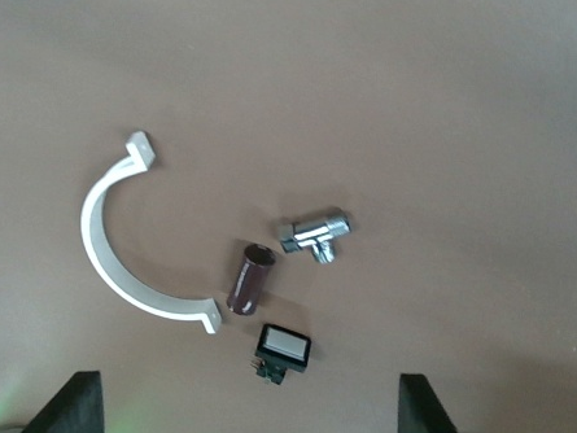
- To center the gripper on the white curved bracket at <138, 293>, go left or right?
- I'm going with left.
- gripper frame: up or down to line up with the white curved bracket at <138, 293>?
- Move down.
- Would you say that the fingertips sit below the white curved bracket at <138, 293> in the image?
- Yes.
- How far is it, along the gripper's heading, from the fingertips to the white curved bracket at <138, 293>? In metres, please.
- 0.31 m in the pointing direction.
